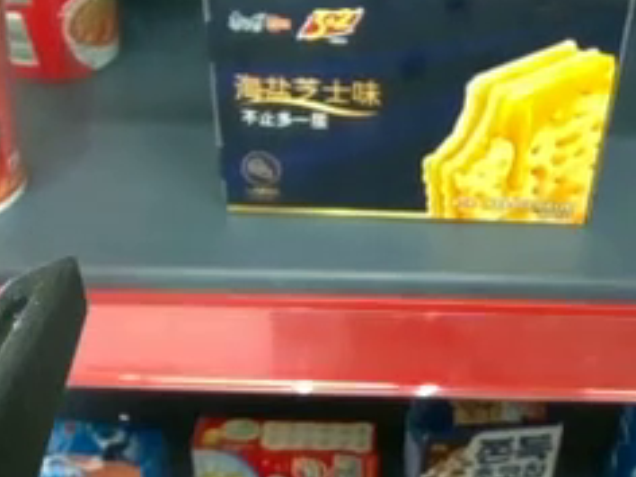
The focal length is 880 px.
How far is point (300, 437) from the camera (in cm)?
68.7
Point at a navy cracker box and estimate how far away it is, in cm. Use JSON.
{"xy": [419, 87], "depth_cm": 33.4}
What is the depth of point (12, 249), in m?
0.354
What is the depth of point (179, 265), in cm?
34.6
